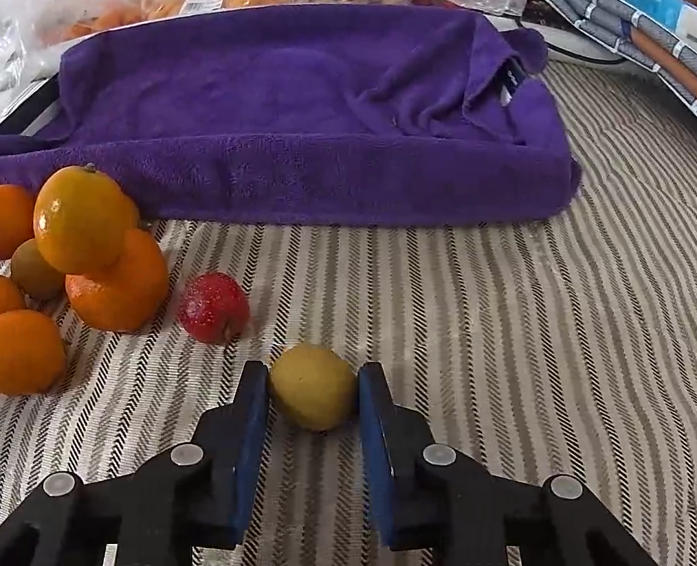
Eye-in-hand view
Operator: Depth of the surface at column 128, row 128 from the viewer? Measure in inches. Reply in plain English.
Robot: The depth at the surface at column 128, row 128 is 9.0 in.
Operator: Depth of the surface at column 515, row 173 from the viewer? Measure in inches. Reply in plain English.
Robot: The depth at the surface at column 515, row 173 is 6.0 in.
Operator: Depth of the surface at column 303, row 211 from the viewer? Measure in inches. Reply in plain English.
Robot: The depth at the surface at column 303, row 211 is 6.7 in.
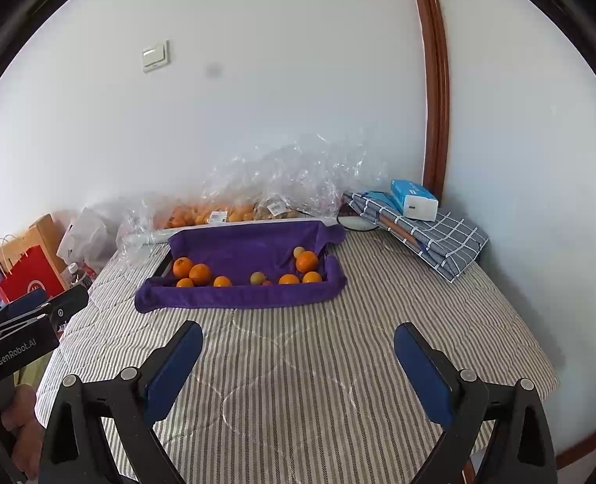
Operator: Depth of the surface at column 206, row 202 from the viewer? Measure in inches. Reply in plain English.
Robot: The depth at the surface at column 206, row 202 is 25.2 in.
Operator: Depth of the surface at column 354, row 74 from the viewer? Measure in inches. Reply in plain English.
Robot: The depth at the surface at column 354, row 74 is 21.2 in.
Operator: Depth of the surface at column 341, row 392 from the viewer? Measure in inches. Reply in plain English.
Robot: The depth at the surface at column 341, row 392 is 9.5 in.
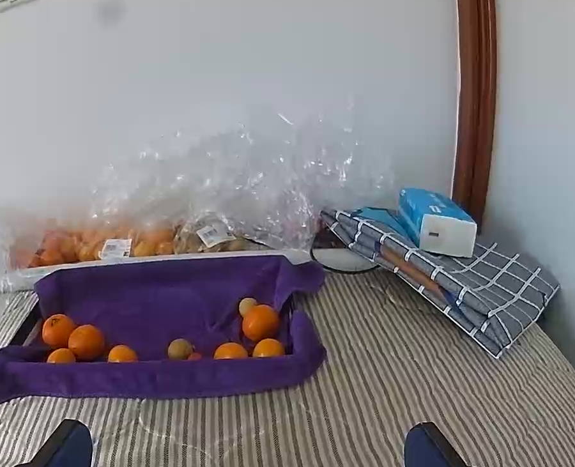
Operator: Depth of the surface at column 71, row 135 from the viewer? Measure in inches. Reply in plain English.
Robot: The depth at the surface at column 71, row 135 is 23.9 in.
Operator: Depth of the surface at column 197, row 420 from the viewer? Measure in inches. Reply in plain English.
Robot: The depth at the surface at column 197, row 420 is 12.5 in.
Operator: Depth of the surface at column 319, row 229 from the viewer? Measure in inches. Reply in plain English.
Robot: The depth at the surface at column 319, row 229 is 23.8 in.
